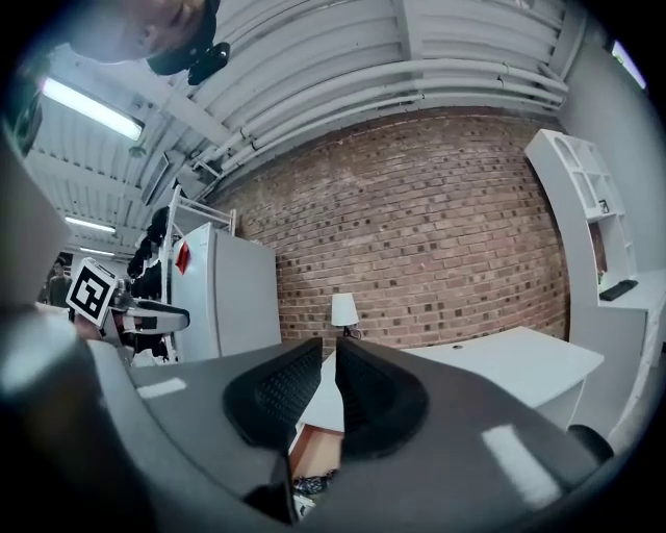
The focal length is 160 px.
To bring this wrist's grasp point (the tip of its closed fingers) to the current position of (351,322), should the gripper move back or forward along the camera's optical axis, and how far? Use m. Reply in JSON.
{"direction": "forward", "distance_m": 0.709}

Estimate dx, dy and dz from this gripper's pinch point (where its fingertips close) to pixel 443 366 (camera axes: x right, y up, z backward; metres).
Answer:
(0.061, 0.002, 0.049)

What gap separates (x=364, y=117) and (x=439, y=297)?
156.0 cm

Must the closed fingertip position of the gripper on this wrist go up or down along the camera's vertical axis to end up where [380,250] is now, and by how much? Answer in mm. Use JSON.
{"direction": "up", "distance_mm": 114}

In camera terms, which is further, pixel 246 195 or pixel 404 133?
pixel 246 195

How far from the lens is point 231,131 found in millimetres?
1258

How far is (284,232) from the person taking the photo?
122.1cm

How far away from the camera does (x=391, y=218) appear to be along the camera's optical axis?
94.3 cm

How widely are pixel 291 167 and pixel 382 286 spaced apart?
4.185 feet

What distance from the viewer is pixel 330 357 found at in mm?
847

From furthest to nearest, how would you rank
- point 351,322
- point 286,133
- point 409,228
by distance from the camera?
1. point 286,133
2. point 409,228
3. point 351,322

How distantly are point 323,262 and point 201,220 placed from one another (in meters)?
1.204

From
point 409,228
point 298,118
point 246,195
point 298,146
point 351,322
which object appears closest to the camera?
point 351,322

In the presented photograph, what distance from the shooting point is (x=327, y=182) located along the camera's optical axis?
44.96 inches

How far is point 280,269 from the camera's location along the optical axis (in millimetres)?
1191

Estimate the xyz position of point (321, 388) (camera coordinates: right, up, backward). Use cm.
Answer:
(-4.2, -53.1, -54.3)

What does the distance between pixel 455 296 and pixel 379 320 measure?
47.0 centimetres

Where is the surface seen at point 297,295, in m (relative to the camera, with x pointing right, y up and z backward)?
(-0.248, -0.254, -1.112)

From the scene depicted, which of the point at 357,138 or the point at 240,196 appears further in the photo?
the point at 240,196

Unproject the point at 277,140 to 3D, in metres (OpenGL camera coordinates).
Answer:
(-0.480, 1.071, -1.165)

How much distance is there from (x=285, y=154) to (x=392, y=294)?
1.565 meters

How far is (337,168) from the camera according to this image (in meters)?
1.127

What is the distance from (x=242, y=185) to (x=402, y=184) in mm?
1613

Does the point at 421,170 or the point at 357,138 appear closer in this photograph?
the point at 421,170

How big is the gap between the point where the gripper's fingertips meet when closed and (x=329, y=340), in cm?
100.4

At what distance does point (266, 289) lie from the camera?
0.997 meters

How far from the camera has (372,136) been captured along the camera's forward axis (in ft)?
3.479
